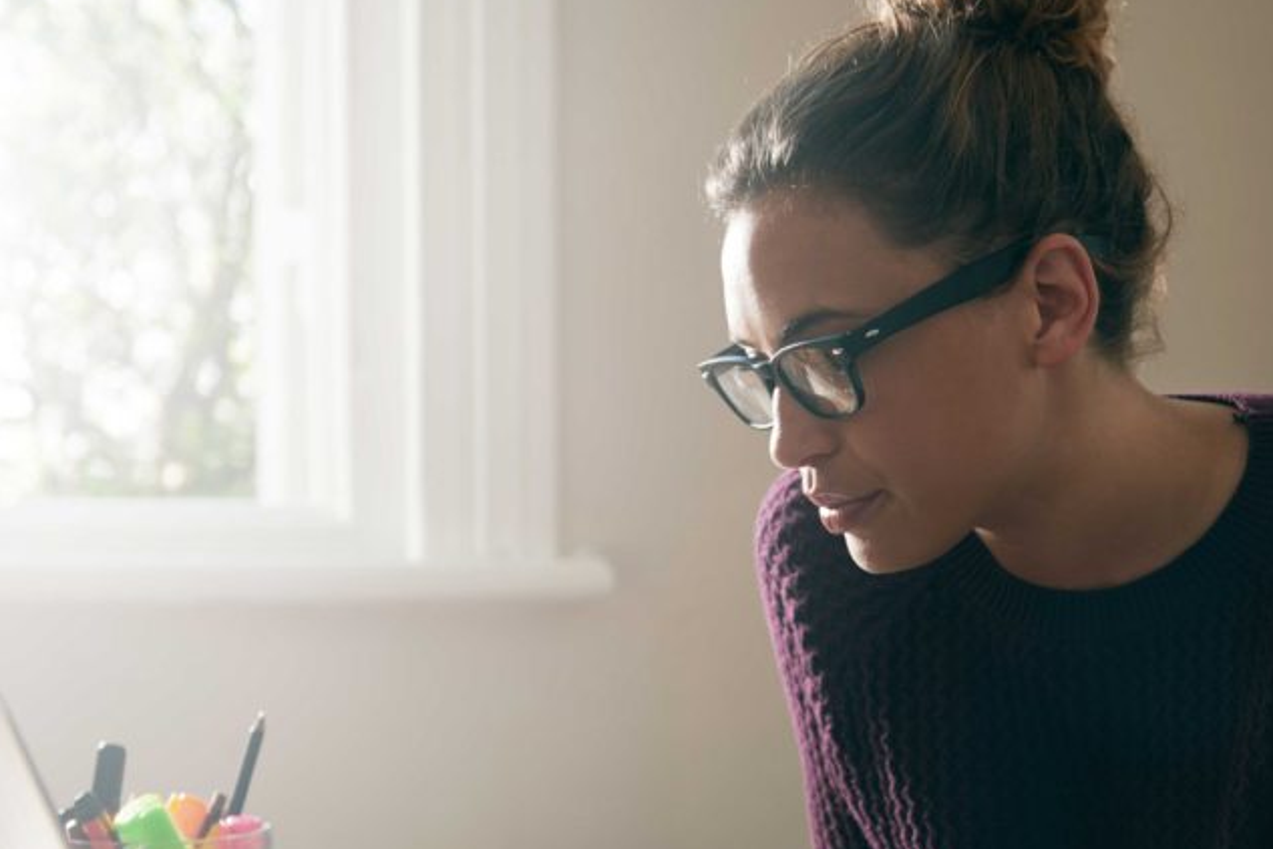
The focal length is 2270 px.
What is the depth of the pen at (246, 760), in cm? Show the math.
Opposite edges: (262, 714), (231, 819)
True size parallel to the image plane ≈ 6.8 cm
Apparent size = √((262 − 231)² + (819 − 714)²) = 109 px
Distance = focal length × true size ÷ apparent size = 2270 × 6.8 ÷ 109 = 141.6 cm
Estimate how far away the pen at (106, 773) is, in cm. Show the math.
Opposite edges: (112, 741), (104, 814)
True size parallel to the image plane ≈ 4.1 cm
Apparent size = √((112 − 104)² + (814 − 741)²) = 73 px
Distance = focal length × true size ÷ apparent size = 2270 × 4.1 ÷ 73 = 127.5 cm
